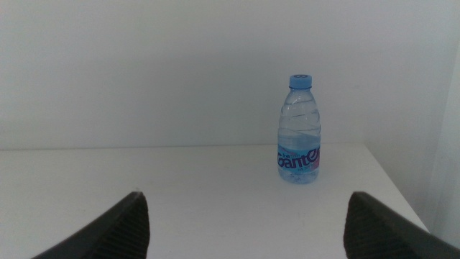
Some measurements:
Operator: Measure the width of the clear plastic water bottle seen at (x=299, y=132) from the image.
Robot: 0.058m.
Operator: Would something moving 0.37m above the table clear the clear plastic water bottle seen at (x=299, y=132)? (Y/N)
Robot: Y.
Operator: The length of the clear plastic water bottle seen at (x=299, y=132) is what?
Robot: 0.162m.
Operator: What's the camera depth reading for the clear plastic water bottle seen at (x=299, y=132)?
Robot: 0.471m.
